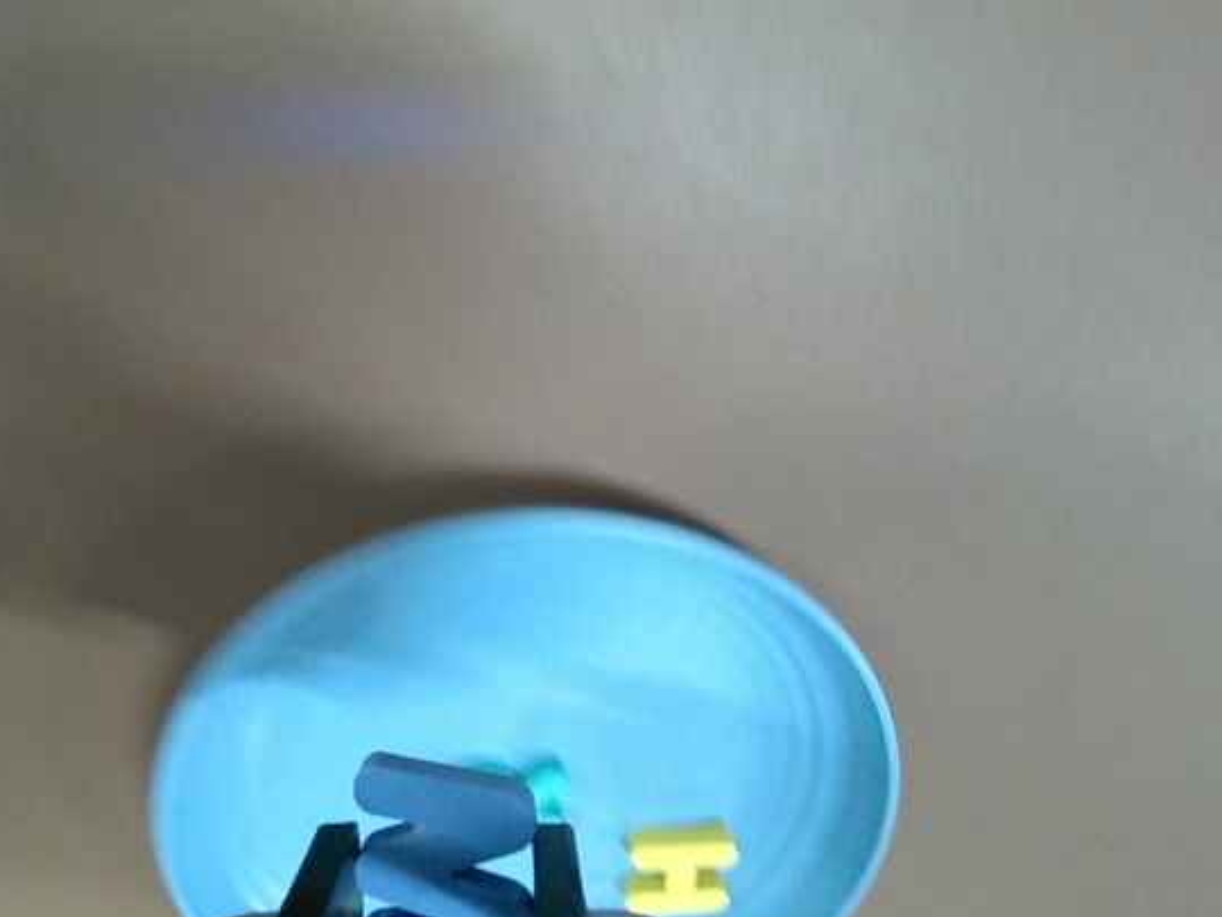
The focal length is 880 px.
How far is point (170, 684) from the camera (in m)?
0.232
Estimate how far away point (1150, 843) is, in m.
0.284
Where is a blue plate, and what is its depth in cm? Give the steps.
Location: (621, 646)
Edges: (177, 703), (896, 758)
Size in pixels = √((896 − 177)² + (758 − 703)²) = 721 px
Actual size ≈ 18.1 cm
Distance from the camera = focal length × actual size ÷ size in pixels = 880 × 18.1 ÷ 721 = 22.1 cm
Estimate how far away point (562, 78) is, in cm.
17.1
